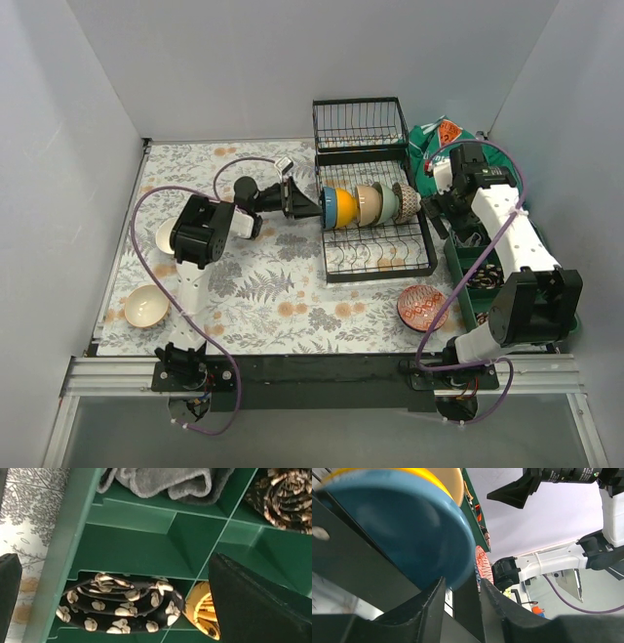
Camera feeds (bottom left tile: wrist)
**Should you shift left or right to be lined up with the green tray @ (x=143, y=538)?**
Right.

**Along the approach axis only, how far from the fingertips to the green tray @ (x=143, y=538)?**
107 mm.

